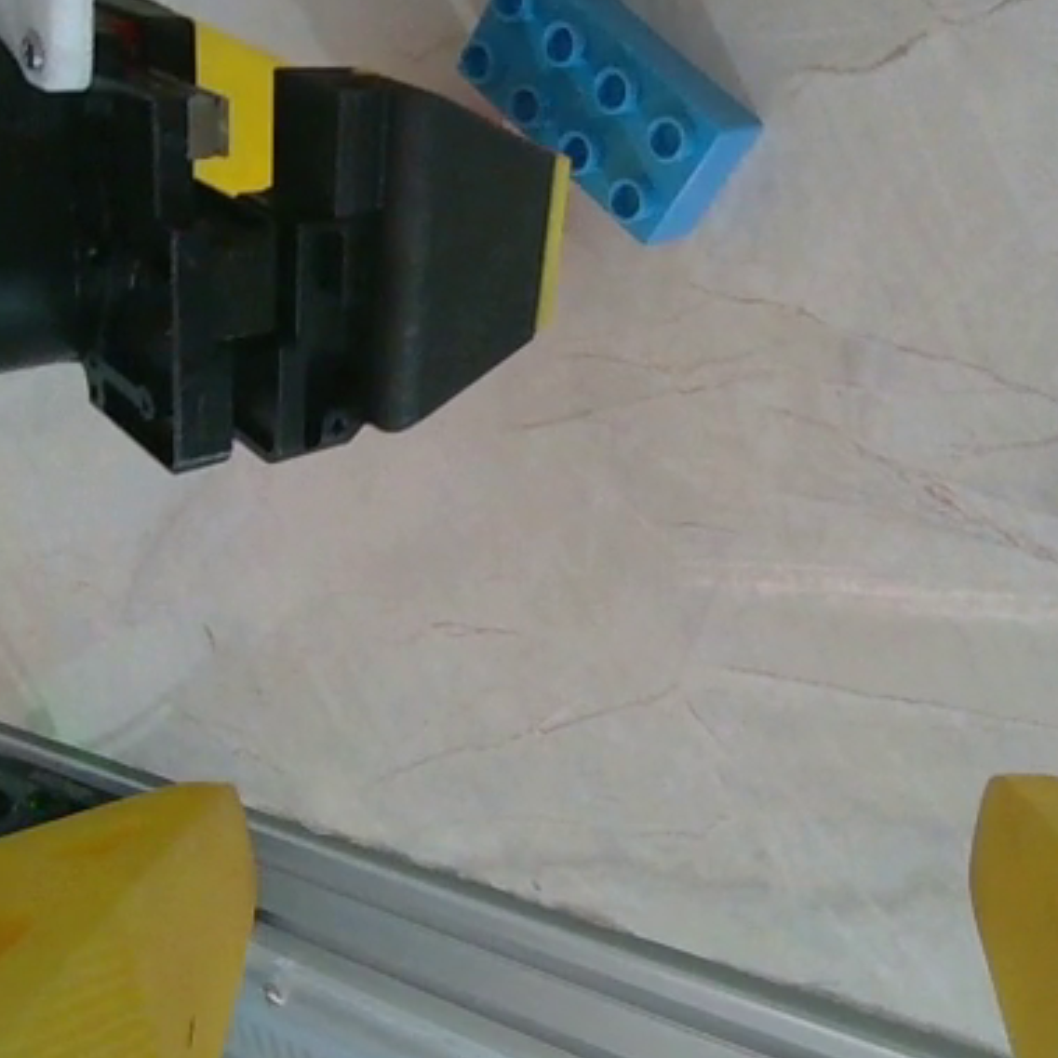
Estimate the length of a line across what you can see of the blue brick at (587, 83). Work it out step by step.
Actual size: about 6.4 cm
Edges: (491, 1), (715, 194)
Apparent size = sqrt((715 - 491)^2 + (194 - 1)^2) = 296 px
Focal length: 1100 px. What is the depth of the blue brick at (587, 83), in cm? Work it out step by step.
Depth = focal length * actual size / apparent size = 1100 * 6.4 / 296 = 23.8 cm
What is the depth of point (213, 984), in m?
0.086
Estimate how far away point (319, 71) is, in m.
0.175
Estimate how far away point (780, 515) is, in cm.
25.9
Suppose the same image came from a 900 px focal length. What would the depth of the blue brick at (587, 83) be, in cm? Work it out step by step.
Depth = focal length * actual size / apparent size = 900 * 6.4 / 296 = 19.5 cm
